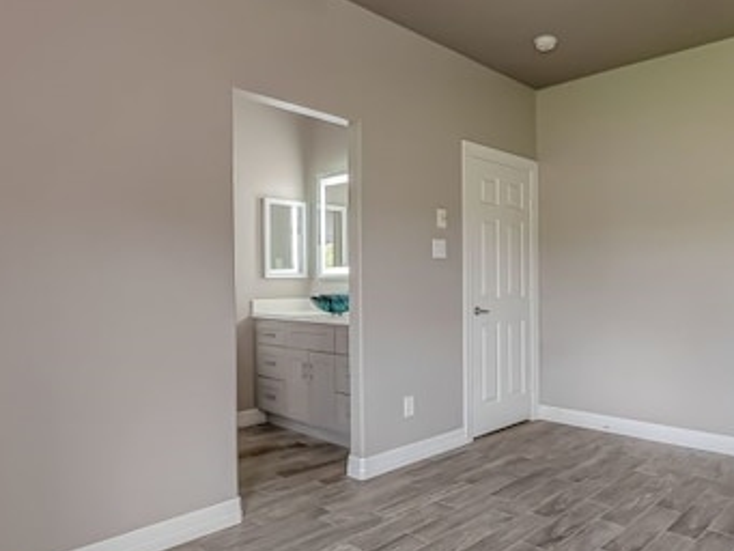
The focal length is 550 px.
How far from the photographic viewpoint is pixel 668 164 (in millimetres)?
3656

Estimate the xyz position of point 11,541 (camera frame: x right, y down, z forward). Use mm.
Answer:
(-1268, 985, 2290)

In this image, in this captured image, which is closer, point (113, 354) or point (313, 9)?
point (113, 354)

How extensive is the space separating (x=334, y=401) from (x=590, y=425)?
200cm

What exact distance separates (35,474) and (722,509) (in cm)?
308

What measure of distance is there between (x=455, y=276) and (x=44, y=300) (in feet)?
7.77

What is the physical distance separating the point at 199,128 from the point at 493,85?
94.4 inches

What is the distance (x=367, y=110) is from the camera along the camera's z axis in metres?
3.35

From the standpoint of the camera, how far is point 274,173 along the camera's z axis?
5.14 meters

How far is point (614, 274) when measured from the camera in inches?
155

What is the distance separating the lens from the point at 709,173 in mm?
3429

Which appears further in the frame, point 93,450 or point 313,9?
point 313,9

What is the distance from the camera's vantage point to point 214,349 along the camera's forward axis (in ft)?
9.09

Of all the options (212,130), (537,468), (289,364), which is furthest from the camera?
(289,364)

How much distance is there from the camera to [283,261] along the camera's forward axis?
5.19 m

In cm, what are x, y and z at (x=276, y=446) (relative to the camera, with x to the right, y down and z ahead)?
(-59, 122, 407)

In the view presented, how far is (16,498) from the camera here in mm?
2300

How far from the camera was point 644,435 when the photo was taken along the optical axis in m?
3.72

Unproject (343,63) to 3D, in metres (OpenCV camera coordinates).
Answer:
(-0.10, -1.22, 3.24)

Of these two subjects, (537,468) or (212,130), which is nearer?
(212,130)

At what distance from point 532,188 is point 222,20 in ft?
8.89

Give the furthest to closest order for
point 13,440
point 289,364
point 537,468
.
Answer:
point 289,364, point 537,468, point 13,440

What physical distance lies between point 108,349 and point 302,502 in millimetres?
1264
